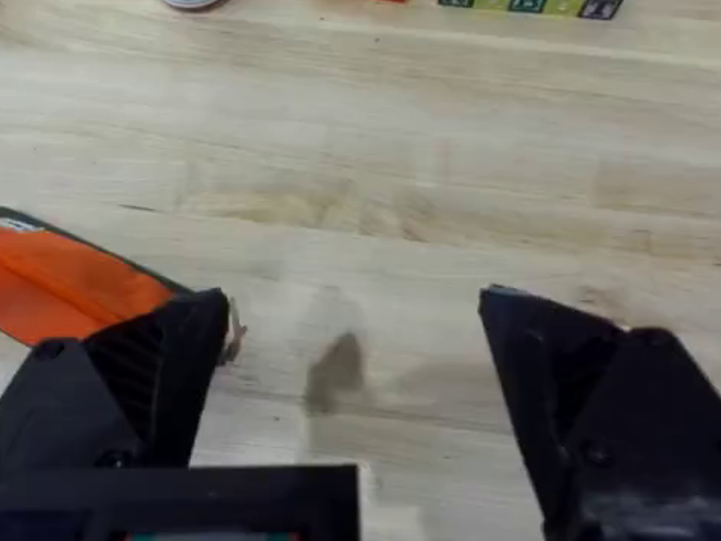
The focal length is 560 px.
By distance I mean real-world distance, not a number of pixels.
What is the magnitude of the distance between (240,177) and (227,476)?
1.249ft

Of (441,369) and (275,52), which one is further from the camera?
(275,52)

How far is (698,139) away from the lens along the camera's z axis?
1.486ft

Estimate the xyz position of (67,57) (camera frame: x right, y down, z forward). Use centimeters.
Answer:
(-25.9, -18.9, 48.4)

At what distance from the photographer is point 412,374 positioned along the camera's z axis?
0.42m

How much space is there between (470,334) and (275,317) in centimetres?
14.9

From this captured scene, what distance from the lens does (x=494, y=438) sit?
1.328ft

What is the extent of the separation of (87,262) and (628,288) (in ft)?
1.28

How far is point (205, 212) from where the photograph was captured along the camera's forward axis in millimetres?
448

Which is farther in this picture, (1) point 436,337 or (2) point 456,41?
(2) point 456,41

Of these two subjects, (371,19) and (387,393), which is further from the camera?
(371,19)

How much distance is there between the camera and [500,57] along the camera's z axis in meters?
0.47

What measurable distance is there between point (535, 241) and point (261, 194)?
0.725 ft

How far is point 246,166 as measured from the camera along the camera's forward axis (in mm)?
457

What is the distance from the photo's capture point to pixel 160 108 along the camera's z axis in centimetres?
47.0

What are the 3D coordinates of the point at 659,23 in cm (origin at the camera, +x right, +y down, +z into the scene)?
(25.5, -21.2, 47.8)

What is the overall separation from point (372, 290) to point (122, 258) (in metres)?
0.20

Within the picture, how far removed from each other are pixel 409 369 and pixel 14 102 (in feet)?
1.33

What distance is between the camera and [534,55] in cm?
47.4

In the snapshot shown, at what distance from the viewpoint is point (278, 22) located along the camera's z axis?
48.7 cm

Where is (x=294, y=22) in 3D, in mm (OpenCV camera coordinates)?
(-58, -219, 487)
